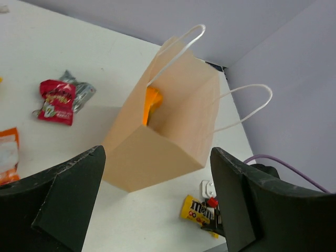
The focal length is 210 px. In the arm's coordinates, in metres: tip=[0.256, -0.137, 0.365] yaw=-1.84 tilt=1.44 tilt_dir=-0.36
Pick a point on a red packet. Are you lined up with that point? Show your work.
Red packet: pixel (56, 101)
Spot straight below the gripper: (61, 211)
Gap right in the picture ≈ -0.069 m
Gap up in the picture ≈ 0.226 m
Picture right, in the arm's axes = (cos(yaw), sin(yaw)) = (cos(-1.84), sin(-1.84)) = (-0.266, -0.964)
Picture up, in the arm's axes = (-sin(yaw), cos(yaw)) = (0.964, -0.266)
Move = gap right * picture right + gap up * picture up = -0.069 * (-0.266, -0.964) + 0.226 * (0.964, -0.266) = (0.236, 0.006) m
Goal = tip + move = (0.256, -0.137) + (0.236, 0.006) = (0.492, -0.131) m
Length of the move = sqrt(0.236^2 + 0.006^2) = 0.236 m
Lined up (within 0.02 m)? 0.236 >= 0.02, so no
